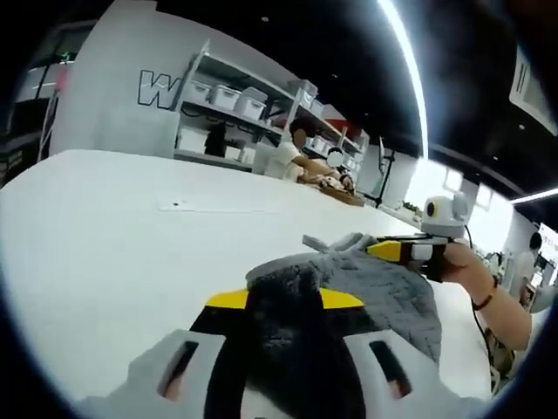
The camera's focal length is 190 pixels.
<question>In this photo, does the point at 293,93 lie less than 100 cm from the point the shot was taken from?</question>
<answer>nope</answer>
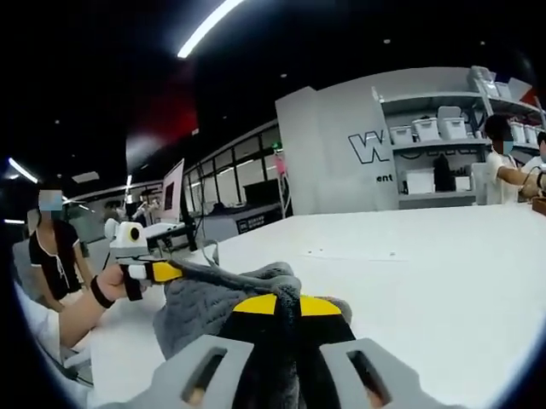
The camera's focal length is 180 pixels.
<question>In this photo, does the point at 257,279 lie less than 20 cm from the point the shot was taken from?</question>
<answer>yep</answer>
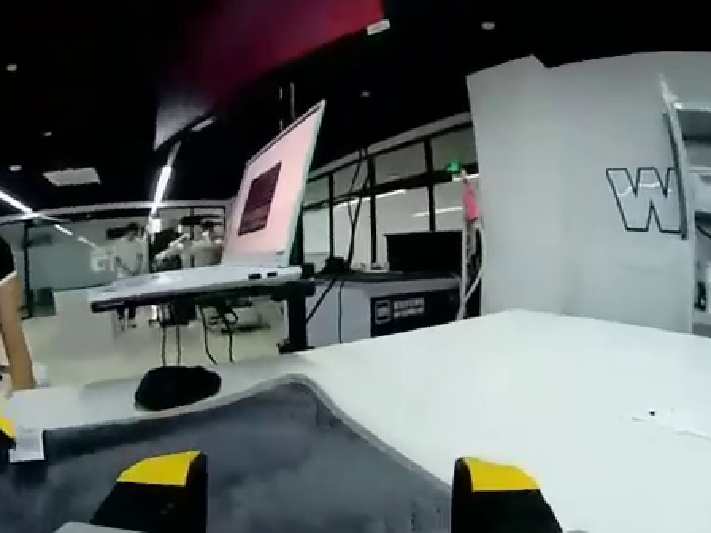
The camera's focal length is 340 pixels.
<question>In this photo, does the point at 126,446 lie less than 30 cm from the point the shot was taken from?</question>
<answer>yep</answer>
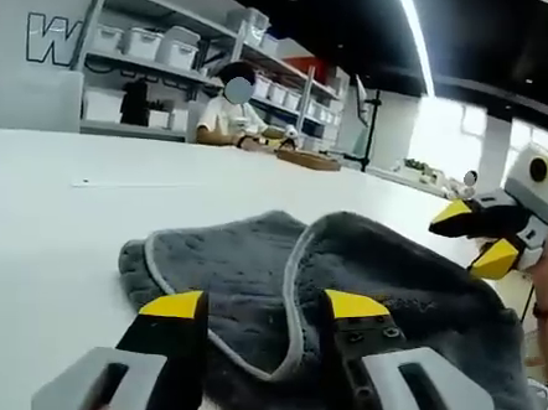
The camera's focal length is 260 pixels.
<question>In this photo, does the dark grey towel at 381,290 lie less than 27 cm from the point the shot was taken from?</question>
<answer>yep</answer>
